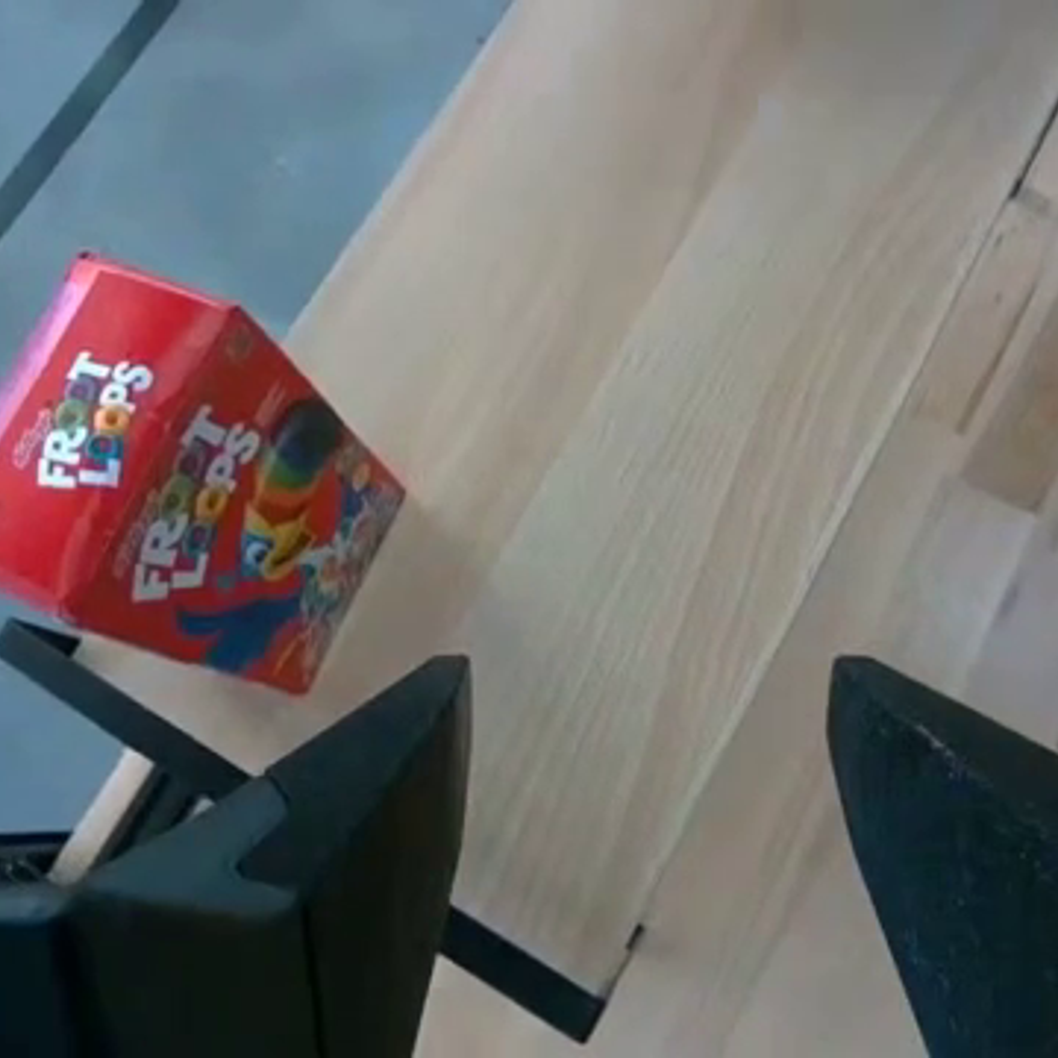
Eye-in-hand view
I'm wondering whether the red fruit-loop box at (166, 483) is less wide than 3cm. Answer yes or no.
No.
camera to the red fruit-loop box at (166, 483) distance pls
A rough figure will do.
About 19cm.
